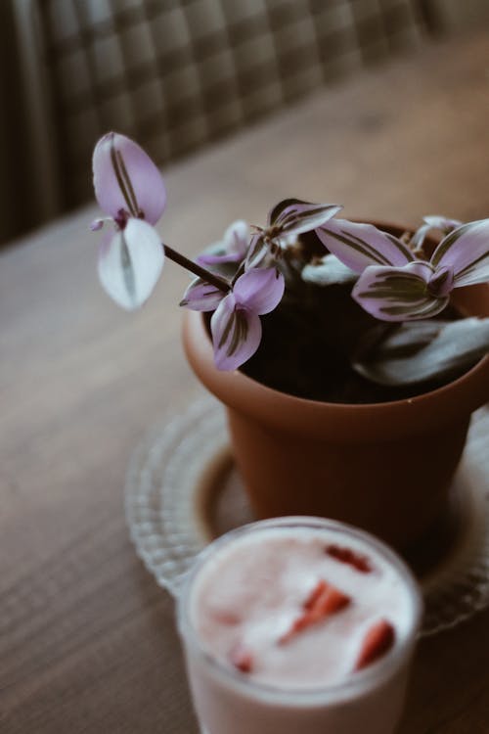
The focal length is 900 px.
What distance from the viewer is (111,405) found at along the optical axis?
2.07 feet

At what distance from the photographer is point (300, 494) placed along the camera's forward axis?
0.47 meters

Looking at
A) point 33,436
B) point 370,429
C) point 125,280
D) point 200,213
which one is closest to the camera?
point 125,280

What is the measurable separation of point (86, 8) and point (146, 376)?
778 mm

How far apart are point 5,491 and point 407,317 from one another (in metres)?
0.31

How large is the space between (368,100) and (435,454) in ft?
2.00

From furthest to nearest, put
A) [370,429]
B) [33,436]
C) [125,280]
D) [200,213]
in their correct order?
1. [200,213]
2. [33,436]
3. [370,429]
4. [125,280]

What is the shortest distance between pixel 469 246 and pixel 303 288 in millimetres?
109

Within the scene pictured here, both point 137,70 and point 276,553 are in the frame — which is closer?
point 276,553

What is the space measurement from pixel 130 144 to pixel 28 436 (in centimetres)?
30

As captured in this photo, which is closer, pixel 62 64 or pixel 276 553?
pixel 276 553

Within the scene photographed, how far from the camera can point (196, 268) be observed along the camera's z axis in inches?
15.3

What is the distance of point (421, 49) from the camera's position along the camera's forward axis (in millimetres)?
1039

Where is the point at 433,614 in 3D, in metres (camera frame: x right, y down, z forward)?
(0.10, 0.13, 0.47)

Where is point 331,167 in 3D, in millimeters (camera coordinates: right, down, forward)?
(83, -191, 863)

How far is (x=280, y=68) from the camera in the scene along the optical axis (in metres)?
1.40

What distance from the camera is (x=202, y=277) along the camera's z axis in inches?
15.5

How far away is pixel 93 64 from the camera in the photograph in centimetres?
127

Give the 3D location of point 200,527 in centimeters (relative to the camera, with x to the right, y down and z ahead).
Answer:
(-3, 10, 53)

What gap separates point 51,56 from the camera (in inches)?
49.3

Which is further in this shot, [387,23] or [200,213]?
[387,23]

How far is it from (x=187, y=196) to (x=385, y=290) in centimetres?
50

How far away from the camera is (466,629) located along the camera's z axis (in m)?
0.47
